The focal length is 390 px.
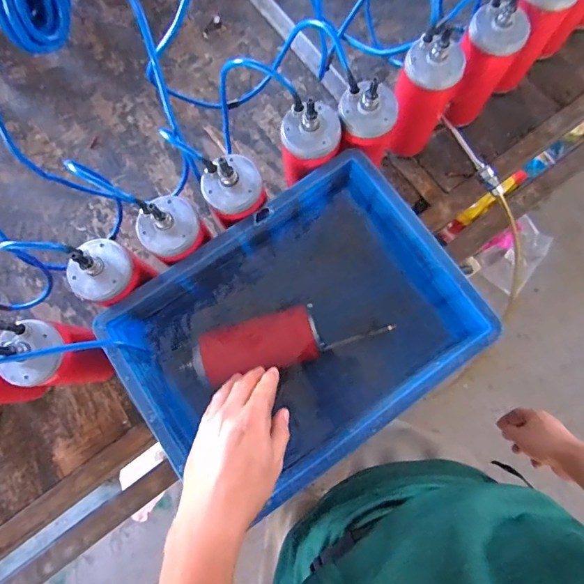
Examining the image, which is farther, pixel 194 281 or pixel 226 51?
pixel 226 51

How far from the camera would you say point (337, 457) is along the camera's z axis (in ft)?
1.421

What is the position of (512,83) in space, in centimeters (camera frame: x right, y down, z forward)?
(35.9, -34.0, 64.2)

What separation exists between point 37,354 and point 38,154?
0.408 m

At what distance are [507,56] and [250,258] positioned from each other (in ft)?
1.401

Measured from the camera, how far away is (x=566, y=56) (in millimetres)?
678

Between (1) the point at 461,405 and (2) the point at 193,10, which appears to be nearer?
(2) the point at 193,10

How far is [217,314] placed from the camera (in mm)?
521

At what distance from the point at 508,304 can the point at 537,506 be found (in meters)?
1.106

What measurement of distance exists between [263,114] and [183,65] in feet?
0.559

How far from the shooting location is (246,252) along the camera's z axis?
0.528 metres

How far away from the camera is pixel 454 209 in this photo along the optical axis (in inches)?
24.93

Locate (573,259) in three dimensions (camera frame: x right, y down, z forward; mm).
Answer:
(969, -112, 1359)

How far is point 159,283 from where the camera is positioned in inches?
19.14

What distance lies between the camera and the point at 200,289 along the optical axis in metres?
0.515

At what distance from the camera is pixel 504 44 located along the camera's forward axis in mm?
508

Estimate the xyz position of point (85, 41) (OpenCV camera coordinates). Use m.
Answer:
(-0.365, -0.442, 0.696)

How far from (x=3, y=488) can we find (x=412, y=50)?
81.7 cm

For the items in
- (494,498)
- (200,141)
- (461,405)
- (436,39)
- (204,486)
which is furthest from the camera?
(461,405)

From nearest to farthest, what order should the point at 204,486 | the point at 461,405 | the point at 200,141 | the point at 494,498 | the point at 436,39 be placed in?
the point at 204,486 → the point at 494,498 → the point at 436,39 → the point at 200,141 → the point at 461,405

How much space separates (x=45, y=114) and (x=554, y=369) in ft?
5.023

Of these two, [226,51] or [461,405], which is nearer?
[226,51]

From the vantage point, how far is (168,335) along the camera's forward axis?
0.528 meters
